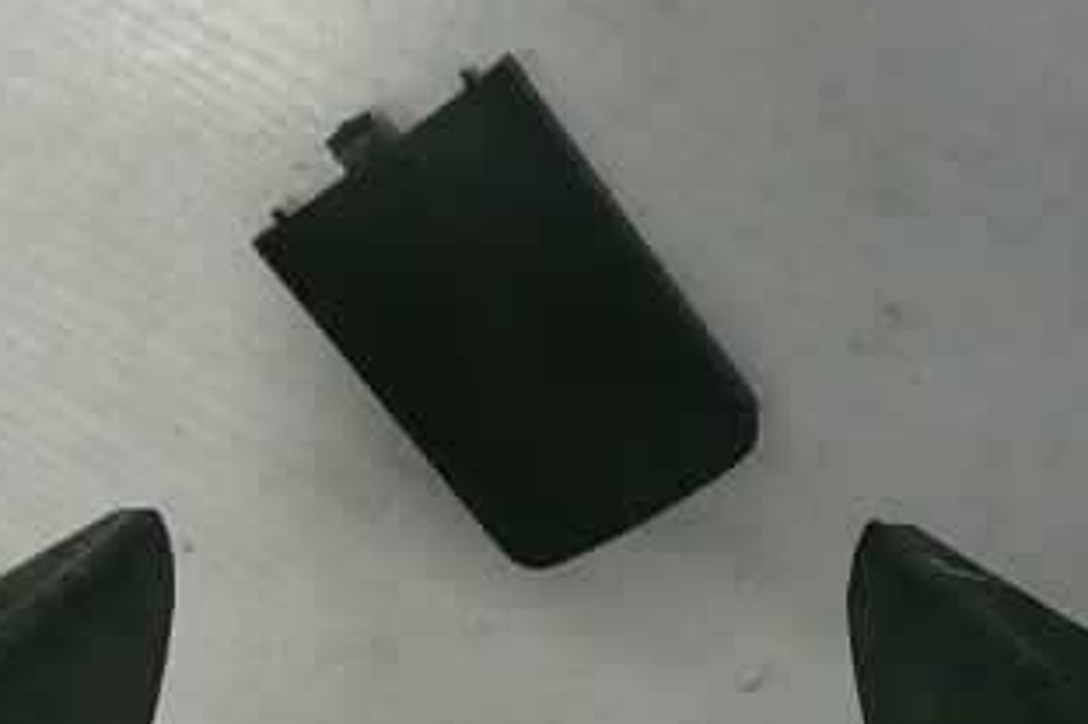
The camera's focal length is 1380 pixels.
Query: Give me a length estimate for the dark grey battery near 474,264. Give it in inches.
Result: around 2.4 in
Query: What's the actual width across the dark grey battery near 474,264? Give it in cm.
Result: around 3.8 cm
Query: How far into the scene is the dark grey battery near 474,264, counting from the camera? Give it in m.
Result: around 0.163 m
